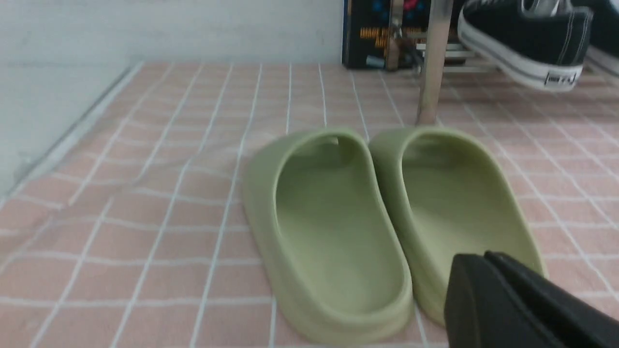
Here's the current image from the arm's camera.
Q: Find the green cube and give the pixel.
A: There isn't a green cube in this view.
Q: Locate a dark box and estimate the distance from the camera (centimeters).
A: (377, 34), 68 cm
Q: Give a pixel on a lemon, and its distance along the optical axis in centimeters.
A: This photo doesn't show any lemon.
